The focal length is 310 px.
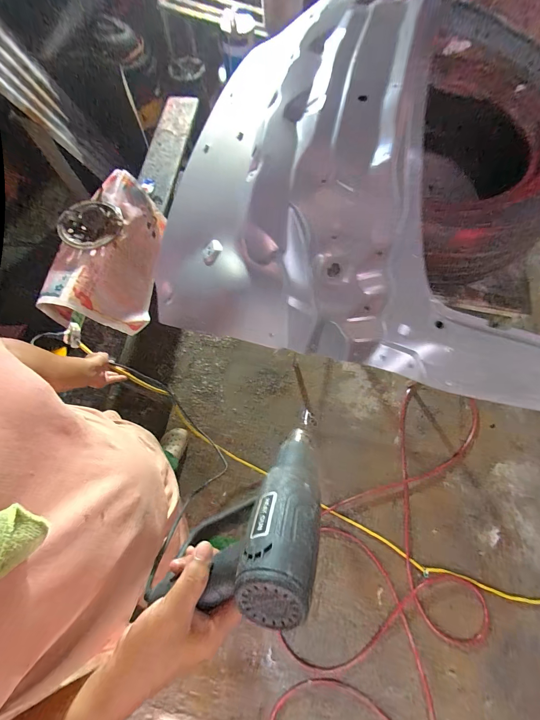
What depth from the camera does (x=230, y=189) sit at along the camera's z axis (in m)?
1.10

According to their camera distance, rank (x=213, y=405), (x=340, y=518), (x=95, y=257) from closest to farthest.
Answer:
(x=95, y=257)
(x=340, y=518)
(x=213, y=405)

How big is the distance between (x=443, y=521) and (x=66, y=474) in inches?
58.97

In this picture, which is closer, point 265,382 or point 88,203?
point 88,203

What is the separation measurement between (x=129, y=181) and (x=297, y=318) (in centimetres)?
102.0

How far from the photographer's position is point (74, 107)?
5.195 ft

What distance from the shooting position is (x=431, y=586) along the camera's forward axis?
1250 mm

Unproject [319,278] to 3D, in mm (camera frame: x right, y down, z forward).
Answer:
(102, -167, 622)

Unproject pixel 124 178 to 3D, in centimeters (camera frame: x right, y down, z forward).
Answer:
(-55.6, -69.3, 116.3)

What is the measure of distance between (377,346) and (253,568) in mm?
418

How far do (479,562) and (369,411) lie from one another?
735mm

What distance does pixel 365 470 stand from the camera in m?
1.40

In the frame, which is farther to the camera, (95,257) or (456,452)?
(456,452)

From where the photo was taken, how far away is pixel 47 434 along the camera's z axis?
11.77 inches

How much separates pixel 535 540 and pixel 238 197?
185.3 cm

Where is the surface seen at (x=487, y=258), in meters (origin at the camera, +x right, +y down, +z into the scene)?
(0.497, -0.232, 0.696)

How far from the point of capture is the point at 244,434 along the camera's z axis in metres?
1.44

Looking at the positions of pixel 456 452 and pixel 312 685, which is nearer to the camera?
pixel 312 685

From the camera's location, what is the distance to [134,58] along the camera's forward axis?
1.80 m

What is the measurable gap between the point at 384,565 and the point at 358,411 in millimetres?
640

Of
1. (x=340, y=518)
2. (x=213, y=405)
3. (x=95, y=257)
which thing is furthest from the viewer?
(x=213, y=405)

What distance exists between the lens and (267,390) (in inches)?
59.61

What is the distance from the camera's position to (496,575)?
4.070 feet
